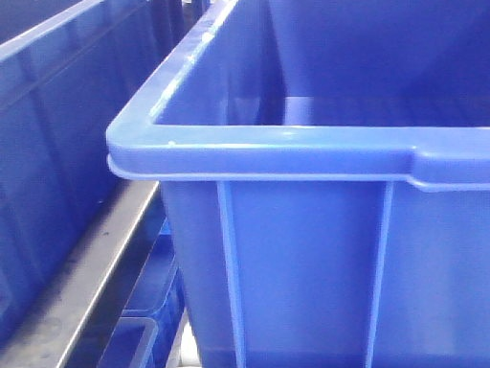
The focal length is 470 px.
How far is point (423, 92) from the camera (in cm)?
63.6
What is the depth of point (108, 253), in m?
0.344
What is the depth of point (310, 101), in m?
0.639
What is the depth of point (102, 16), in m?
0.424
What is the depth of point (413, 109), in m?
0.606
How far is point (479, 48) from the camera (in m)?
0.610
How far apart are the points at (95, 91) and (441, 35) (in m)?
0.421
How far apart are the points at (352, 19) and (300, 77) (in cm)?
9.9
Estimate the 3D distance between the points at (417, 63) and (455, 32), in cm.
5.9
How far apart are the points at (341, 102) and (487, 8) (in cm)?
21.4
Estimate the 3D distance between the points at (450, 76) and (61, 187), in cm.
48.9
